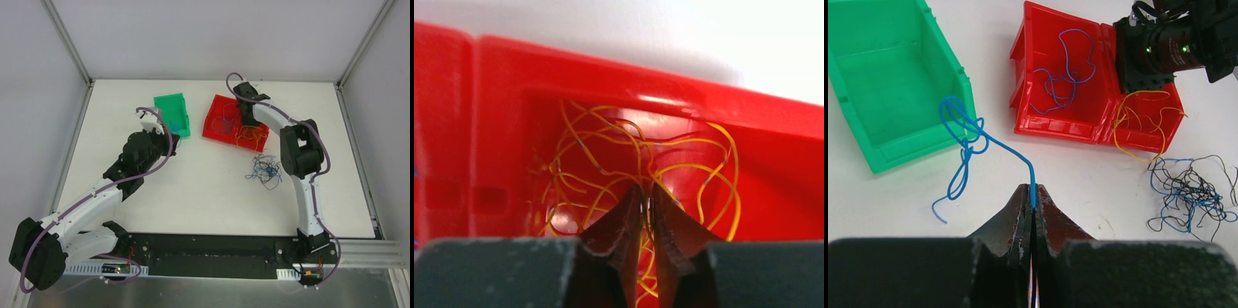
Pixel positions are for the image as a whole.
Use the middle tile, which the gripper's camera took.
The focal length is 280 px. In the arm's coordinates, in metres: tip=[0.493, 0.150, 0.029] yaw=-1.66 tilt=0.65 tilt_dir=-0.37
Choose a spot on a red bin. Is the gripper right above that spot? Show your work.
Red bin: at (787, 128)
Spot straight below the gripper: (644, 185)
Error right in the image ≈ 0.022 m
Error up in the image ≈ 0.043 m
Image right, in the arm's axes = (cos(yaw), sin(yaw)) = (cos(-1.66), sin(-1.66)) = (-0.089, -0.996)
Image up, in the arm's axes = (-sin(yaw), cos(yaw)) = (0.996, -0.089)
Move = error right × image right + error up × image up = 0.022 × (-0.089, -0.996) + 0.043 × (0.996, -0.089) = (0.041, -0.026) m
Goal = tip + move = (0.493, 0.150) + (0.041, -0.026) = (0.534, 0.124) m
Length of the move = √(0.041² + (-0.026)²) = 0.049 m
Lined up (within 0.02 m)? 0.049 ≥ 0.02, so no
